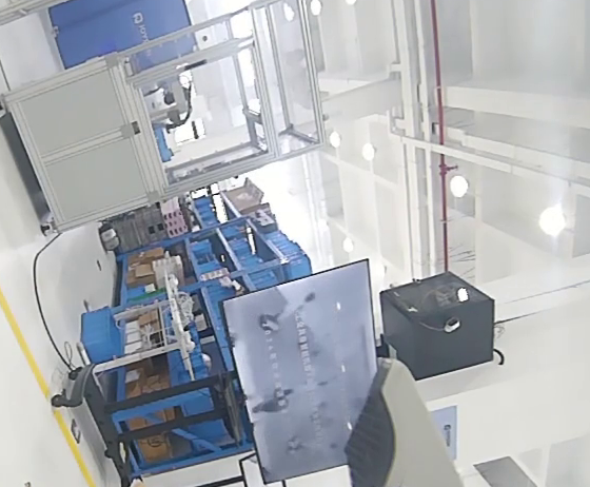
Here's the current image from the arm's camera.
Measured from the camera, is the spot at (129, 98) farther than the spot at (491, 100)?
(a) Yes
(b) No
b
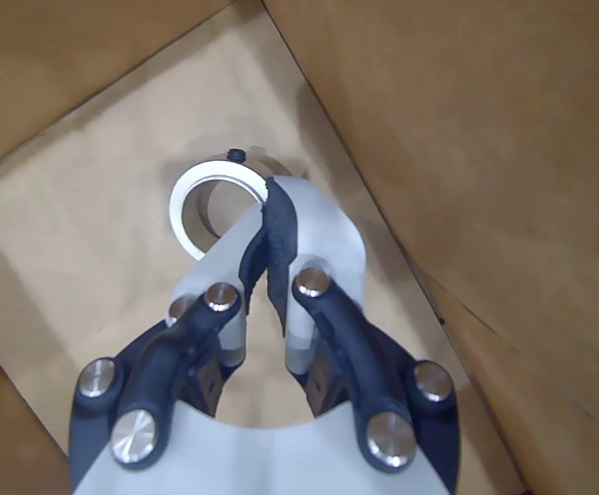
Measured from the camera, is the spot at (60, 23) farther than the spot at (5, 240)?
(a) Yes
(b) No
b
